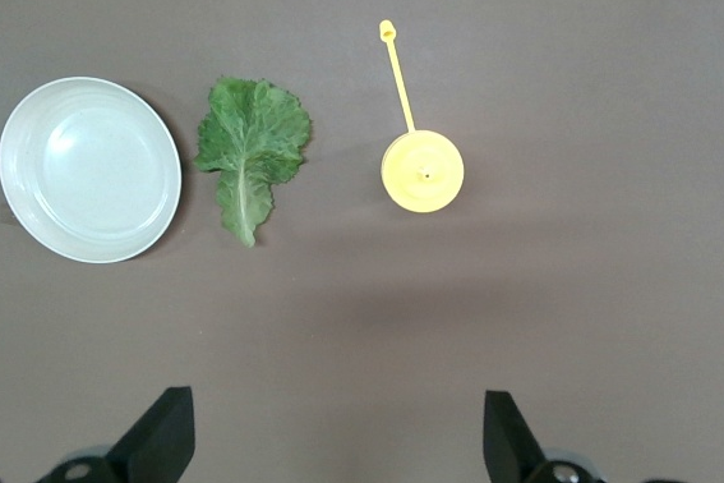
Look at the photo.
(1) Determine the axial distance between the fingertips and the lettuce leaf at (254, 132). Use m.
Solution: Roughly 0.372 meters.
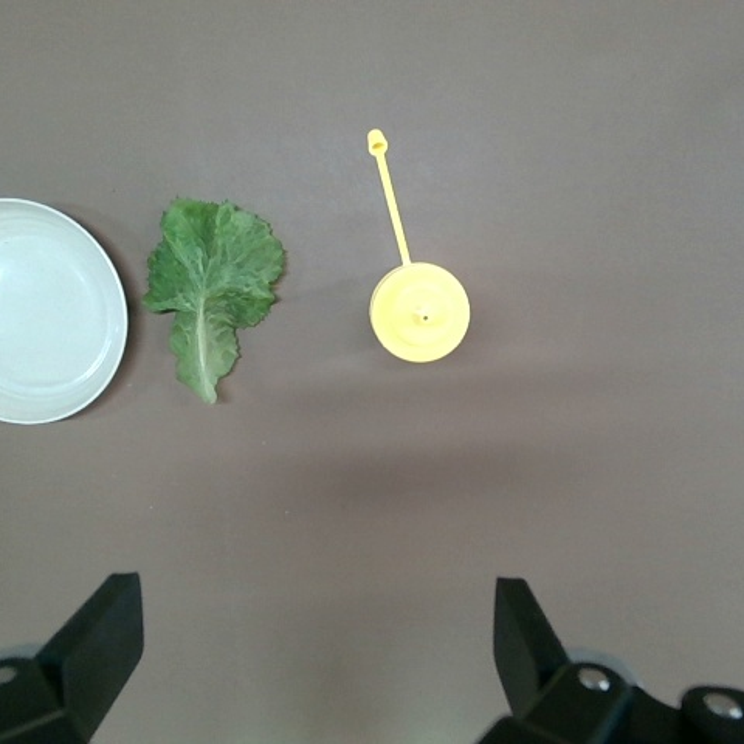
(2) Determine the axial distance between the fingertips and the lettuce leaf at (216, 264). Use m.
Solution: Roughly 0.373 meters.
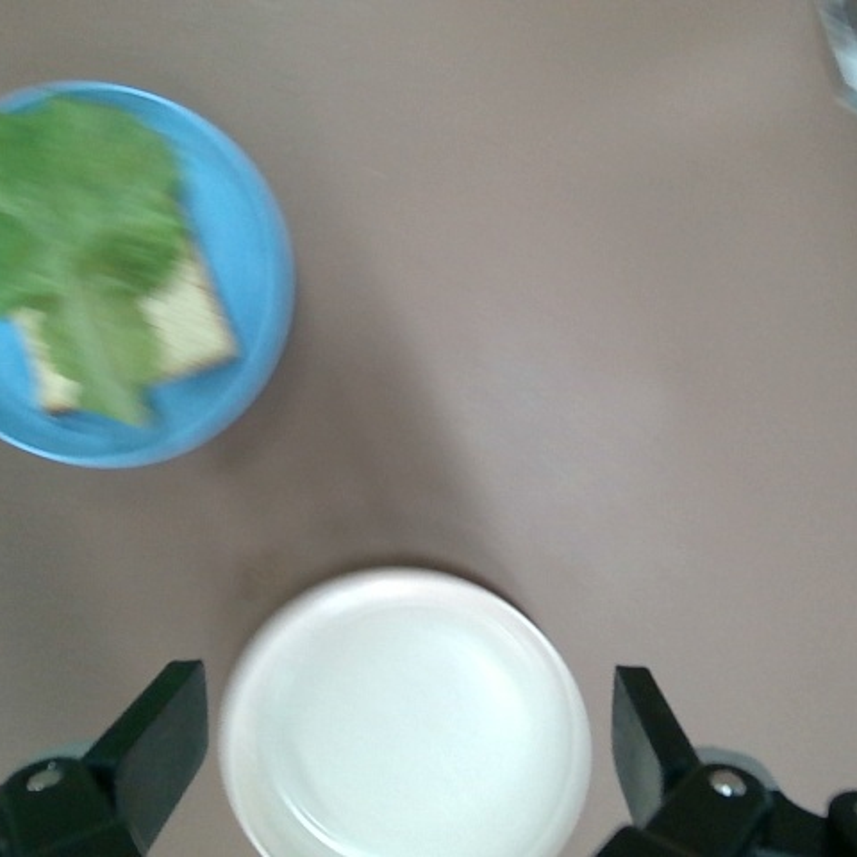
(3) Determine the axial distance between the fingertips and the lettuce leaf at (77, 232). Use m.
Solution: Roughly 0.203 meters.
